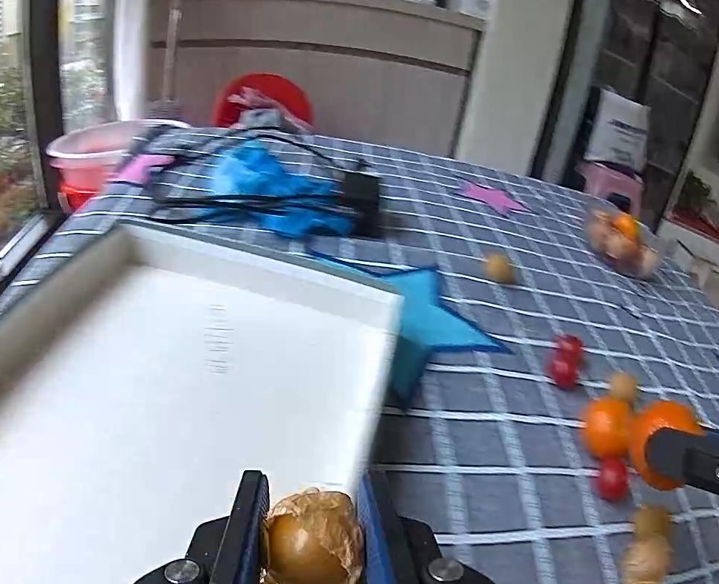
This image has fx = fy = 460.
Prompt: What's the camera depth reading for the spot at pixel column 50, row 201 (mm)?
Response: Approx. 1109 mm

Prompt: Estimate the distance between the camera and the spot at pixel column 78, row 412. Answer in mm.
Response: Approx. 192 mm

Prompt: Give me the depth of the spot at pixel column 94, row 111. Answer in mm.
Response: Approx. 1467 mm

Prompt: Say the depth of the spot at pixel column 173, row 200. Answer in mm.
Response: Approx. 393 mm

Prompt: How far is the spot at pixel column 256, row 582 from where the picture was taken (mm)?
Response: Approx. 75 mm

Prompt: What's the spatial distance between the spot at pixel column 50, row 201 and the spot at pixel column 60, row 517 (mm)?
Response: Approx. 1296 mm

